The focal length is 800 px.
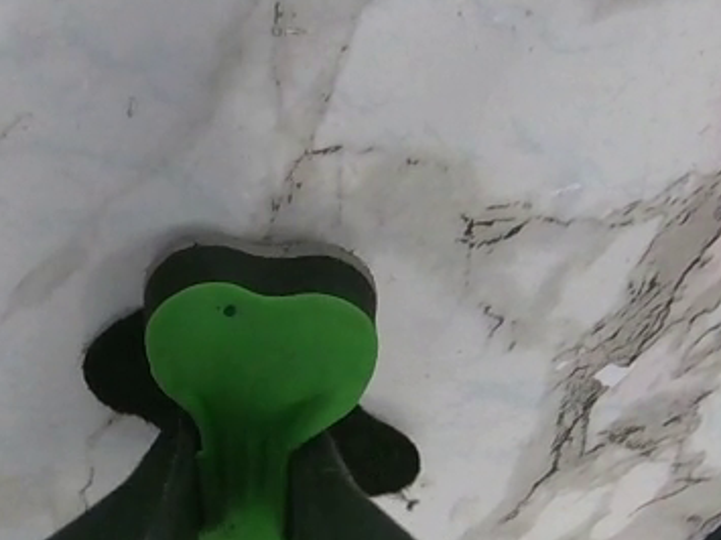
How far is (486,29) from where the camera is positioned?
129 mm

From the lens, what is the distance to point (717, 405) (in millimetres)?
190

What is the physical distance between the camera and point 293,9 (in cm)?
11.9

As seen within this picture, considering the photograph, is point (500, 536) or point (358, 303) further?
point (500, 536)

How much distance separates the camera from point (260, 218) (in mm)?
133

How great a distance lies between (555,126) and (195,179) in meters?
0.062

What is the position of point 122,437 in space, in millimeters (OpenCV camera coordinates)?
(-45, 32, 146)

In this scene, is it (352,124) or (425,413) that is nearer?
(352,124)

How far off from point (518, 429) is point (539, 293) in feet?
0.114

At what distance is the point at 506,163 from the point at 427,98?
2.0 cm

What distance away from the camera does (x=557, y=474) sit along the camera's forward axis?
7.34 inches

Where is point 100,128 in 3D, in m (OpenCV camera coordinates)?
(-0.039, -0.021, 0.118)

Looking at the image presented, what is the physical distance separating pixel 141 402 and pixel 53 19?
66mm

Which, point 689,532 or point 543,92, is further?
point 689,532

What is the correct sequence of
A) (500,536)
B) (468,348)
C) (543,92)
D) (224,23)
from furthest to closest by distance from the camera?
(500,536)
(468,348)
(543,92)
(224,23)

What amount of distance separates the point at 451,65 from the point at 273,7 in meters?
0.030

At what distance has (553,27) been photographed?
132 millimetres

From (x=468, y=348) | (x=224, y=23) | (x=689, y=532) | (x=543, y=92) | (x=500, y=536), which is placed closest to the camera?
(x=224, y=23)

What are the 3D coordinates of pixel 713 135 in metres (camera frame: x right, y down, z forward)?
(0.063, -0.024, 0.152)

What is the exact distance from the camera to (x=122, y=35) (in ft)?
0.370

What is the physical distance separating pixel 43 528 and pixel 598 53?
0.111 m

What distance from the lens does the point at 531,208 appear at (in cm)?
14.8

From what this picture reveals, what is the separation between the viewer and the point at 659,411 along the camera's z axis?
185 millimetres
